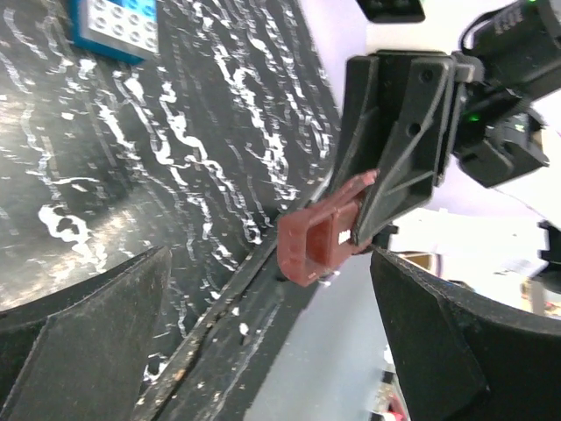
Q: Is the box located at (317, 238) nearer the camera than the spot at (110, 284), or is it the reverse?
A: The spot at (110, 284)
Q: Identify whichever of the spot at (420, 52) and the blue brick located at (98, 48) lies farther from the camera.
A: The blue brick located at (98, 48)
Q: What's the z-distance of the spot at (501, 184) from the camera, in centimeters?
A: 33.7 centimeters
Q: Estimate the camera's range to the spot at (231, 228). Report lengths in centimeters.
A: 45.8 centimeters
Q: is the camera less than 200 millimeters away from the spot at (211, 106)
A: No
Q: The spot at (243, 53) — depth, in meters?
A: 0.499 meters
